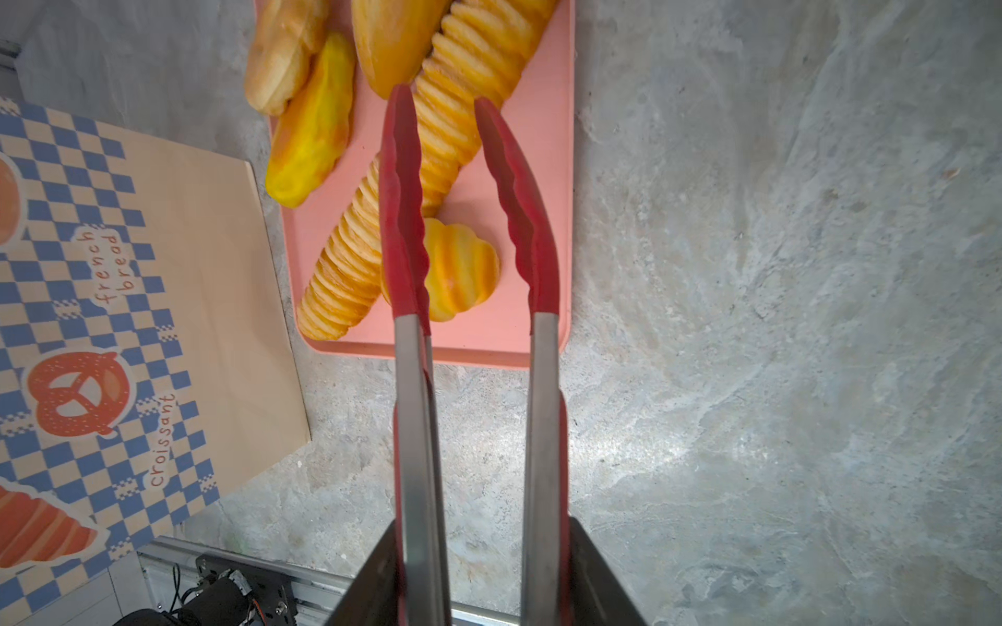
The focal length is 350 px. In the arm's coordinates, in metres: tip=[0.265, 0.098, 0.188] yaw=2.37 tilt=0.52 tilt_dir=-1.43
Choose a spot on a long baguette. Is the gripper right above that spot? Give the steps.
Long baguette: pixel (485, 44)
Where the gripper would land: (487, 533)
Offset right in the image ≈ -0.062 m
Offset up in the image ≈ 0.190 m
Image right, in the arm's axes = (cos(yaw), sin(yaw)) = (cos(2.37), sin(2.37)) = (-0.717, 0.697)
Image up, in the arm's axes = (-sin(yaw), cos(yaw)) = (-0.697, -0.717)
Move = offset right · image right + offset up · image up = -0.062 · (-0.717, 0.697) + 0.190 · (-0.697, -0.717) = (-0.088, -0.179) m
Goal = tip + move = (0.265, 0.098) + (-0.088, -0.179) = (0.177, -0.081) m
Distance to move = √((-0.088)² + (-0.179)²) = 0.199 m
Lined up (within 0.02 m)? 0.199 ≥ 0.02, so no
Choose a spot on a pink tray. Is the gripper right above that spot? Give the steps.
Pink tray: pixel (485, 337)
Where the gripper would land: (487, 533)
Offset right in the image ≈ -0.080 m
Offset up in the image ≈ 0.017 m
Image right, in the arm's axes = (cos(yaw), sin(yaw)) = (cos(2.37), sin(2.37)) = (-0.717, 0.697)
Image up, in the arm's axes = (-sin(yaw), cos(yaw)) = (-0.697, -0.717)
Move = offset right · image right + offset up · image up = -0.080 · (-0.717, 0.697) + 0.017 · (-0.697, -0.717) = (0.046, -0.068) m
Goal = tip + move = (0.265, 0.098) + (0.046, -0.068) = (0.311, 0.030) m
Distance to move = √(0.046² + (-0.068)²) = 0.082 m
Lined up (within 0.02 m)? 0.082 ≥ 0.02, so no
